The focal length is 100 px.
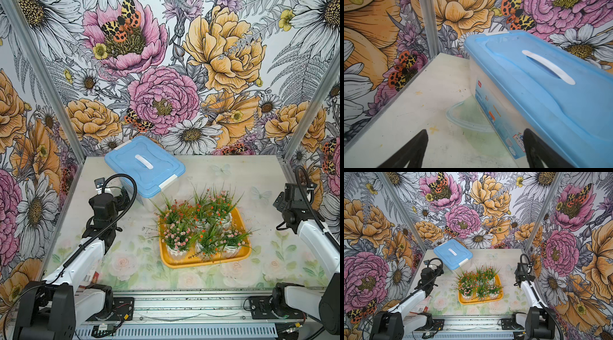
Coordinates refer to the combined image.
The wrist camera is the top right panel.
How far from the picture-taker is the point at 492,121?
0.25 meters

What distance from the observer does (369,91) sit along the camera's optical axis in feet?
0.90

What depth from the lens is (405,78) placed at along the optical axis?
15.36 inches

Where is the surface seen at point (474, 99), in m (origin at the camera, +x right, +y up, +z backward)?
(-0.016, -0.050, -0.333)

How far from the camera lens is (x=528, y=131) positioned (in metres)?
0.09

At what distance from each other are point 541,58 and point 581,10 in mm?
299

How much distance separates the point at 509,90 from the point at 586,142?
9.2 centimetres

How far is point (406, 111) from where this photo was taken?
279 mm

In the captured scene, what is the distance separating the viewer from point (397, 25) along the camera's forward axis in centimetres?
30.6

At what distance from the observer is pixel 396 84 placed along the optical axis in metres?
0.35

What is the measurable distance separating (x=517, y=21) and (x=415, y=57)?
447 mm

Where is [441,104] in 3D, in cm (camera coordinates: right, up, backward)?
(-11.7, -6.1, -30.8)

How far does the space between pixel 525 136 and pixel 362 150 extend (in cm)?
33.4

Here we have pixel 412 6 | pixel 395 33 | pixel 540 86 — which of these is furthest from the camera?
pixel 412 6

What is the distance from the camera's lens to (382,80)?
302 mm

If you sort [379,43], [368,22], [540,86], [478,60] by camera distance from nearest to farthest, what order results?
[540,86] < [478,60] < [368,22] < [379,43]

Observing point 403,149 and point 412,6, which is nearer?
point 403,149

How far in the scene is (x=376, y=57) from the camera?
269mm

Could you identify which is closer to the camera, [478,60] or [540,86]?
[540,86]

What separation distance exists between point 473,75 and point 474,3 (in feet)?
0.95

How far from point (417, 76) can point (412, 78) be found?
8.6cm

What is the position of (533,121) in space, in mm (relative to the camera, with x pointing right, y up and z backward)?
(65, -42, -117)

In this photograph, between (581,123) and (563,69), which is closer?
(581,123)
